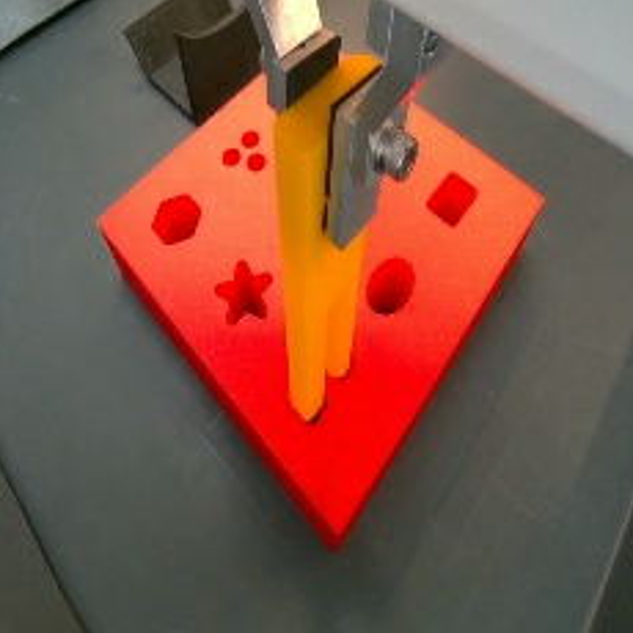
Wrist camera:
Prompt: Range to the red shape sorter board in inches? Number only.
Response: 11.8

